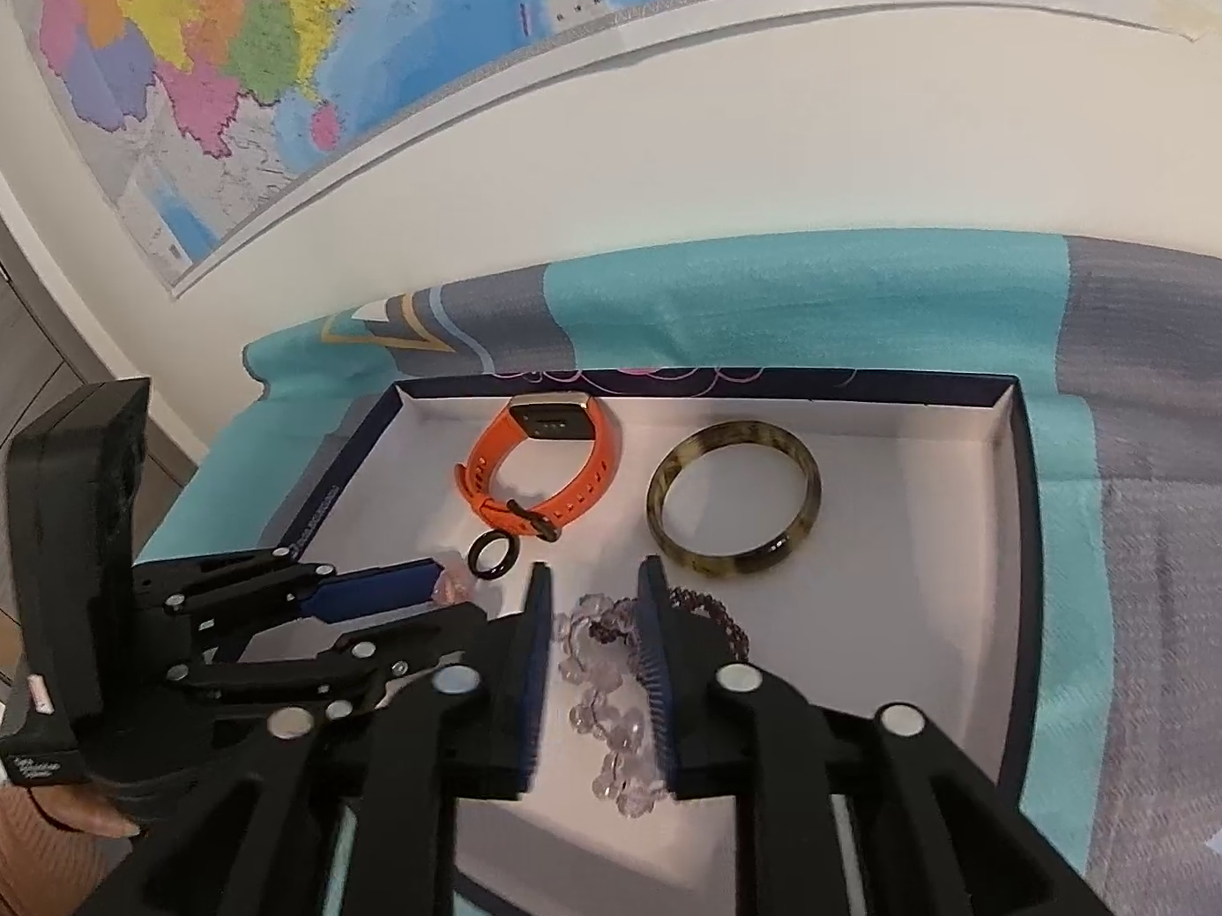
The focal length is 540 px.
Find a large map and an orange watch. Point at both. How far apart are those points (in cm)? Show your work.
Large map: pixel (240, 68), depth ≈ 23.9 cm
Orange watch: pixel (539, 413), depth ≈ 23.2 cm
Offset in the image plane ≈ 32.0 cm
Depth offset = 23.9 - 23.2 = 0.7 cm
Total distance = √(offset in the image plane² + depth offset²) = √(32.0² + 0.7²) = 32.0 cm
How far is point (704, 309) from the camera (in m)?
0.241
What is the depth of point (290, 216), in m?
0.346
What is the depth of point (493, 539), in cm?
21.8
